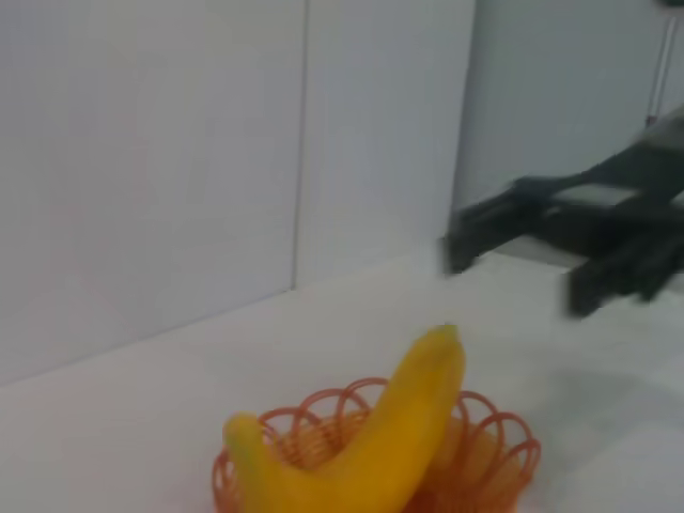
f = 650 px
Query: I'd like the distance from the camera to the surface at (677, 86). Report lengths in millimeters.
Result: 797 millimeters
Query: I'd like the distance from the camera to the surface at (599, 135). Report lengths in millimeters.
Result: 855 millimeters
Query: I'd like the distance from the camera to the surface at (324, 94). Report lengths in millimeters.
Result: 669 millimeters
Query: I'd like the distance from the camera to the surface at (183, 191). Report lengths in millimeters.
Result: 544 millimeters
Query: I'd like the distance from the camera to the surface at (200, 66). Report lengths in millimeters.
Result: 528 millimeters
